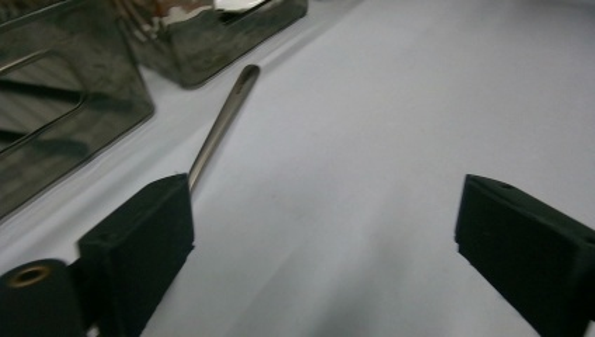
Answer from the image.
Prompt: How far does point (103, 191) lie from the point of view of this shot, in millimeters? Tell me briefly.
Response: Seen from the camera, point (103, 191) lies at a depth of 162 mm.

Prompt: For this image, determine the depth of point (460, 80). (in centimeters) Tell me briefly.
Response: Seen from the camera, point (460, 80) lies at a depth of 22.8 cm.

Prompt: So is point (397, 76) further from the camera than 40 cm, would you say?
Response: no

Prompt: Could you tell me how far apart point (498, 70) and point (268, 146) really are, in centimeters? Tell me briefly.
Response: The Euclidean distance from point (498, 70) to point (268, 146) measures 19.4 cm.

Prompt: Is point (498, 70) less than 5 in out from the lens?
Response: no

